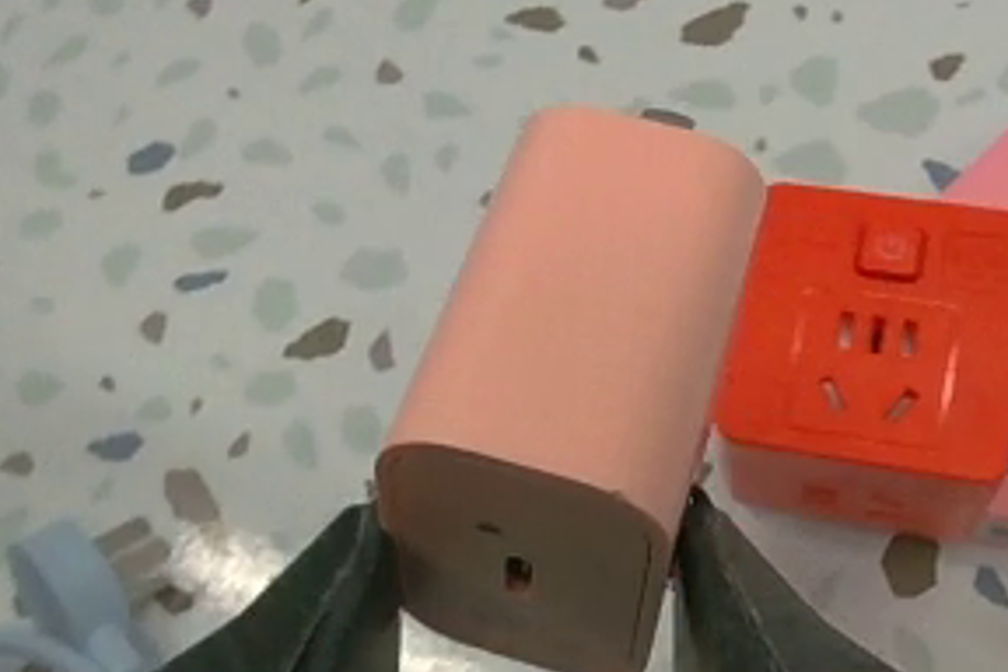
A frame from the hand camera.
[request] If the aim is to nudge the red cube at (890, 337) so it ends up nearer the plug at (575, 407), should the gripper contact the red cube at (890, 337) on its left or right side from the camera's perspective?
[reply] right
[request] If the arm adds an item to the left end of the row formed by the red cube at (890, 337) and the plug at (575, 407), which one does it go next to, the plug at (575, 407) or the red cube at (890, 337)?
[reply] the plug
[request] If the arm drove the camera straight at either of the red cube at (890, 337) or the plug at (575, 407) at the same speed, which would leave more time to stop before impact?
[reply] the red cube
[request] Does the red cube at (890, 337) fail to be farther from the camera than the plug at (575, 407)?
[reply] no
